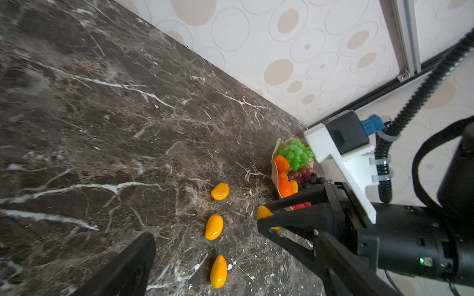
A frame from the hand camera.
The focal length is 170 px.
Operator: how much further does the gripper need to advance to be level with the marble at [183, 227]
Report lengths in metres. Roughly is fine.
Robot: 0.12 m
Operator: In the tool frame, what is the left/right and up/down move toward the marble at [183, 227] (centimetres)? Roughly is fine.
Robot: Left by 8 cm and down by 13 cm
